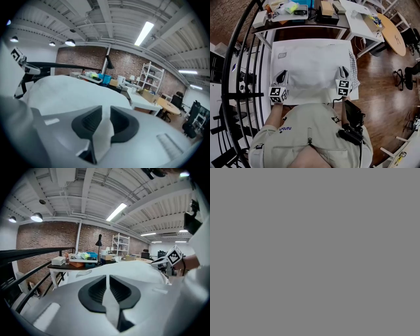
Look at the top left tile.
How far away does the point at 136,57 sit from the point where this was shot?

The camera is 2.294 metres from the point at 136,57.

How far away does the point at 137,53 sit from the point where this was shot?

The camera is 2.186 metres from the point at 137,53.

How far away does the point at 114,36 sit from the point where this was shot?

The camera is 2.028 metres from the point at 114,36.

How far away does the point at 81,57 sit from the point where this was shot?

The camera is 3.082 metres from the point at 81,57.

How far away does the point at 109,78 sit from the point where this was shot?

The camera is 1.091 metres from the point at 109,78.

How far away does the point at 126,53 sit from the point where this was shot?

The camera is 2.393 metres from the point at 126,53.

